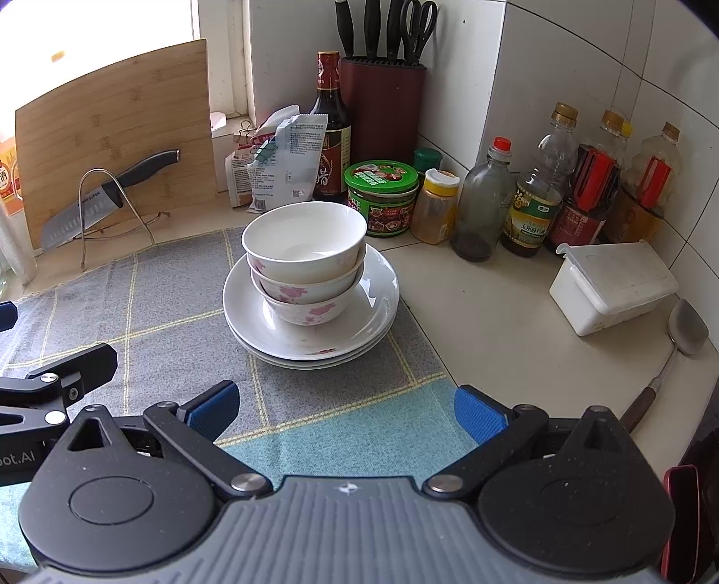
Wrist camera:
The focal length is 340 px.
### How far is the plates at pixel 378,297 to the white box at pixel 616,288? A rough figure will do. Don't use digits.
thirty centimetres

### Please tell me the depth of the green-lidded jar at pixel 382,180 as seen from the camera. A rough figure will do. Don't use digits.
forty-two centimetres

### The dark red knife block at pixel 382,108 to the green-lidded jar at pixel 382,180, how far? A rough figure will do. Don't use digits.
thirteen centimetres

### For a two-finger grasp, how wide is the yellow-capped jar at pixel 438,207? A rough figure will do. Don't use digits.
six centimetres

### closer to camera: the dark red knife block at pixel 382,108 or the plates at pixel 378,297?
the plates

